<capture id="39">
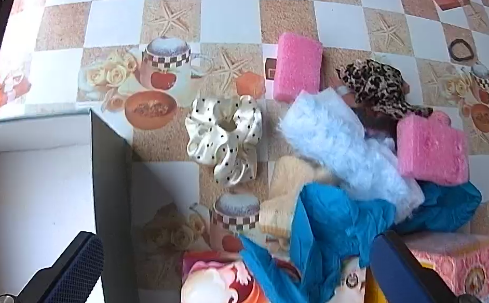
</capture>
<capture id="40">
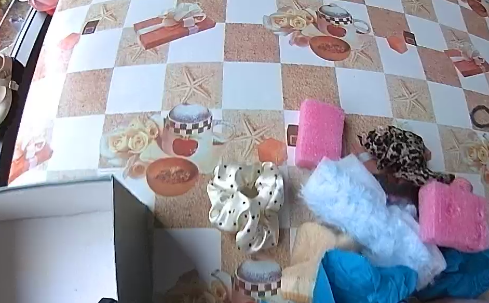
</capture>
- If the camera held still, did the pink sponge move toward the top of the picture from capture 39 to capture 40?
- No.
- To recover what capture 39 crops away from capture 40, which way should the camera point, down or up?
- Up.
